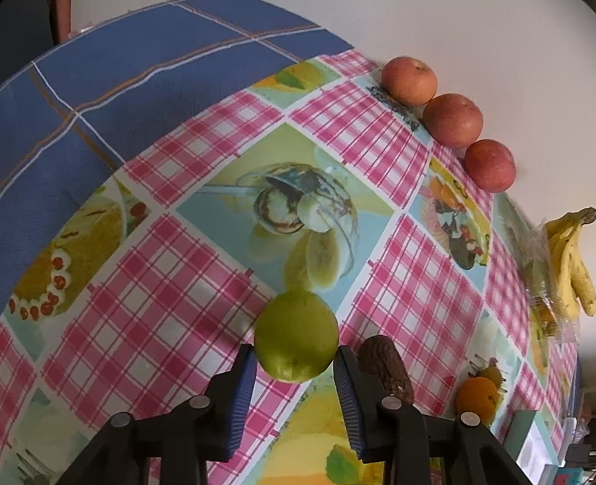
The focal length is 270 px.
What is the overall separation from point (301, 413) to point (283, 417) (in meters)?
0.010

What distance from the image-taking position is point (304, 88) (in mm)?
228

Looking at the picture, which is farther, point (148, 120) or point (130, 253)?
point (148, 120)

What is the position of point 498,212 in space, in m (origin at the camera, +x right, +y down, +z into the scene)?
(0.288, -0.055, 0.308)

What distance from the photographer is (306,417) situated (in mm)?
126

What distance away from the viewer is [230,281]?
0.464ft

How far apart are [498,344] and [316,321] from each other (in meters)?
0.234

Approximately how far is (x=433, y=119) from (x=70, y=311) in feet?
1.274

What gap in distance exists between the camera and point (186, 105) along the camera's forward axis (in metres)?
0.179

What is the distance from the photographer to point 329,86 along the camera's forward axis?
0.243 m

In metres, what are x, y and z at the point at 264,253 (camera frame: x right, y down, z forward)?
(-0.019, 0.006, 0.155)

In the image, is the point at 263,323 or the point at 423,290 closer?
the point at 263,323

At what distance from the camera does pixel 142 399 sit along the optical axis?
10.0 centimetres

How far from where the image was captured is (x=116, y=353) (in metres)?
0.105

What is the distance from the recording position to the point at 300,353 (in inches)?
3.86

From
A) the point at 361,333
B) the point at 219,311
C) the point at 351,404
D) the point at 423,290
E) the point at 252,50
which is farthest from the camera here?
the point at 252,50

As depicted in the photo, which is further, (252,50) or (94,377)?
(252,50)

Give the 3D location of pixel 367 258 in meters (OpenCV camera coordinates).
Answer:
(0.048, 0.010, 0.180)

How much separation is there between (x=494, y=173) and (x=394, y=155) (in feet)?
0.532

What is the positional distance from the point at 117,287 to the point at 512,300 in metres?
0.373

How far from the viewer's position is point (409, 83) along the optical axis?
0.873 ft

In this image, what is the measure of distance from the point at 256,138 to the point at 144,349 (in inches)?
6.17

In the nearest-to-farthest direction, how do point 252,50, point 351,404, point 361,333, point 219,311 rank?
point 351,404 → point 219,311 → point 361,333 → point 252,50
